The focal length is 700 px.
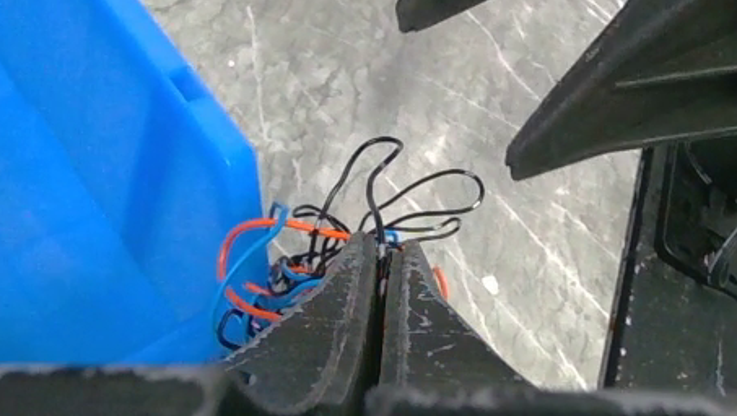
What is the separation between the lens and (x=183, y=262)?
269mm

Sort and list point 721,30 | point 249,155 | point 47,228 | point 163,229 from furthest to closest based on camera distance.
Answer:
point 47,228, point 163,229, point 249,155, point 721,30

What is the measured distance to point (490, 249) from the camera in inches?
15.03

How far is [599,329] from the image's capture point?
0.382 m

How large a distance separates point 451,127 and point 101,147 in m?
0.207

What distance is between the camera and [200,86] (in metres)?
0.225

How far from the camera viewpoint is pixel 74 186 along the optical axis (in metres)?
0.311

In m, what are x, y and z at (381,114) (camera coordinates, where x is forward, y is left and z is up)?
(0.402, -0.008, 0.054)

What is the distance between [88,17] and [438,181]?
0.207 metres

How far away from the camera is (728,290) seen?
0.422m

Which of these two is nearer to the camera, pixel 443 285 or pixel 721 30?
pixel 721 30

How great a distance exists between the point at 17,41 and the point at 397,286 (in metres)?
0.258

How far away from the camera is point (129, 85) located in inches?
9.47

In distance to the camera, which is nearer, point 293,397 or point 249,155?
point 293,397

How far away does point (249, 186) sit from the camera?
0.223m

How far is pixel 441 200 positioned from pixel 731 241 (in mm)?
203

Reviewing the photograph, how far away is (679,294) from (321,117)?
237mm

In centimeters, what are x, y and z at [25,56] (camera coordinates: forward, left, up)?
(30.3, 14.4, 6.5)

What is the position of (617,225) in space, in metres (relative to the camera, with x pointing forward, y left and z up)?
(0.429, -0.155, -0.011)

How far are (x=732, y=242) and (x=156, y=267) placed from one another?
353 millimetres

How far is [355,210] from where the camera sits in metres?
0.362

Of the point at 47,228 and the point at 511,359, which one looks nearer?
the point at 47,228

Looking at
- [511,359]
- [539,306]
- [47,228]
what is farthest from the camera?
[539,306]
